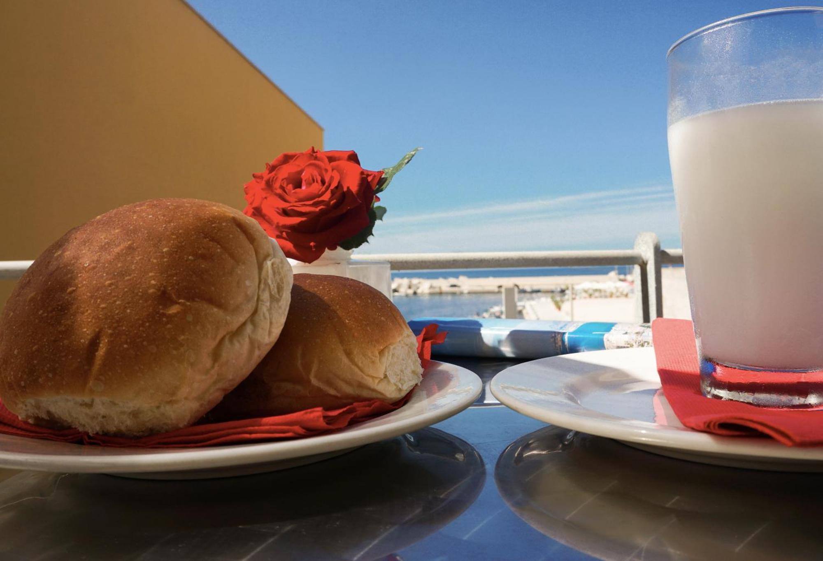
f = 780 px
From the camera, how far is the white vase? approximately 42.4 cm
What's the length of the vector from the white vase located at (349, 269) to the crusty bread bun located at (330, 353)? approximately 11.0 cm
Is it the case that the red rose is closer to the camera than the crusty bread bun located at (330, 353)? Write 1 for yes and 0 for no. 0
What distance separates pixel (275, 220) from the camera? approximately 40.1 cm
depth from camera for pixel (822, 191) approximately 31.3 cm
